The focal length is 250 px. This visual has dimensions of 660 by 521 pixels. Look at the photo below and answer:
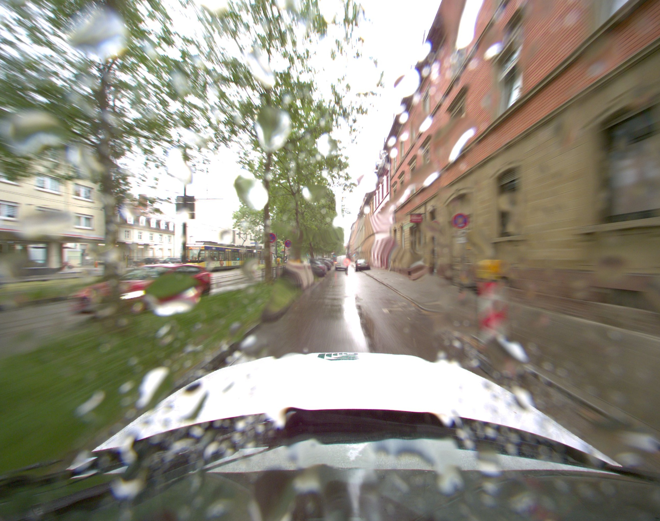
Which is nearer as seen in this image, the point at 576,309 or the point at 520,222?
the point at 576,309

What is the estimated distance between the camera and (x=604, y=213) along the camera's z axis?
4862 mm

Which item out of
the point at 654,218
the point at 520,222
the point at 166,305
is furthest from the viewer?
the point at 520,222

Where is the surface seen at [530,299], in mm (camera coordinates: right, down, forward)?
(5051, 1023, 6373)

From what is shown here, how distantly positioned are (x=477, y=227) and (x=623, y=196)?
415 cm

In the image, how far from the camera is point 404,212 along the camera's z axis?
764 inches

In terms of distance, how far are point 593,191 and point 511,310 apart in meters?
2.96

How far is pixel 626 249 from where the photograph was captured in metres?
4.34

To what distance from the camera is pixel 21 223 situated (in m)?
19.3

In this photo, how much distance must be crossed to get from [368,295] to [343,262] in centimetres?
2142

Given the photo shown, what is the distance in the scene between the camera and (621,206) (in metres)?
4.78

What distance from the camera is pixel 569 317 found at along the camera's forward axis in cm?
505

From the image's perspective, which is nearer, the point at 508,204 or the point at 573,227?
the point at 573,227

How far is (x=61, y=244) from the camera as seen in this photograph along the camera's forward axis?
2386 cm

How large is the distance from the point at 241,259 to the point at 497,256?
114ft

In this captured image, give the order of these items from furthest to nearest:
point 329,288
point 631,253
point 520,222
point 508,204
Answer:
point 329,288
point 508,204
point 520,222
point 631,253

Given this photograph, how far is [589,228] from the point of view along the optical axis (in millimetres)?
4835

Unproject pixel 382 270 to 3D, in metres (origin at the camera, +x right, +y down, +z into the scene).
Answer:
(5.05, 1.18, 26.16)

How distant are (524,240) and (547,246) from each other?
793mm

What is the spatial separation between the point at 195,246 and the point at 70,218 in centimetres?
1063

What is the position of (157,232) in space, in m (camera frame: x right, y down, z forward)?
(-49.93, -7.40, 69.75)

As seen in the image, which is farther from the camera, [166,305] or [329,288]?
[329,288]

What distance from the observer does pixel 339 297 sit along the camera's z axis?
974 cm
